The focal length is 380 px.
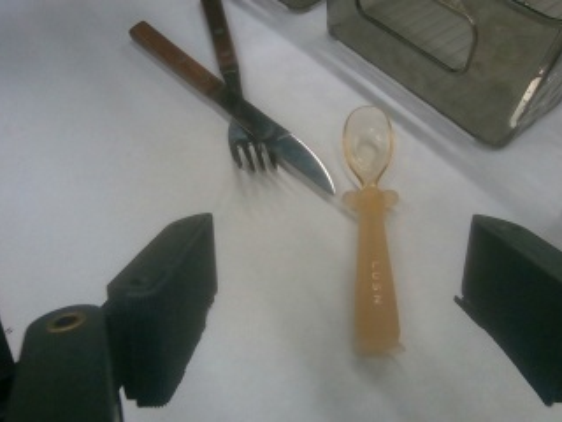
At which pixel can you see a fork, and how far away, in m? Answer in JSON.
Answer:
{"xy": [250, 150], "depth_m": 0.219}

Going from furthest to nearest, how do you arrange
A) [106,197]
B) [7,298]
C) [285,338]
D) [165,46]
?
1. [165,46]
2. [106,197]
3. [7,298]
4. [285,338]

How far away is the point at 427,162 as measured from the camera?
0.205 m

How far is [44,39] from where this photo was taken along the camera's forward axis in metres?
0.297

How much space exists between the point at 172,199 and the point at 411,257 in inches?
5.00

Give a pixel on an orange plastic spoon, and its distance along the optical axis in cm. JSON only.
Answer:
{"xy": [373, 264], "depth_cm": 16.2}

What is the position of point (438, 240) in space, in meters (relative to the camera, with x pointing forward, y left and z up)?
(0.180, -0.076, -0.014)

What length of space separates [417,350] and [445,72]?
0.470ft

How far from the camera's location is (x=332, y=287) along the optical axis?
0.174 metres

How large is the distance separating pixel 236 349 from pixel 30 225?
132mm

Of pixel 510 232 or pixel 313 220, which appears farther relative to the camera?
pixel 313 220

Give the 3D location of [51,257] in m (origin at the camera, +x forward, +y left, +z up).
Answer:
(0.197, 0.115, -0.023)

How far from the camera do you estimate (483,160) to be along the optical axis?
0.662 feet

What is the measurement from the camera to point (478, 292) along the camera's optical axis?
0.090 meters

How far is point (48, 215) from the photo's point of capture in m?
0.211

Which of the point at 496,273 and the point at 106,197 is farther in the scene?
the point at 106,197

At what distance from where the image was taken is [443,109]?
0.215 meters

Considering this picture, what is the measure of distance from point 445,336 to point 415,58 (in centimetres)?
15.0

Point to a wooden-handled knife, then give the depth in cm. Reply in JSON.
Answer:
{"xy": [188, 67], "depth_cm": 25.1}

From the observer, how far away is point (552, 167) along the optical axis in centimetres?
19.5
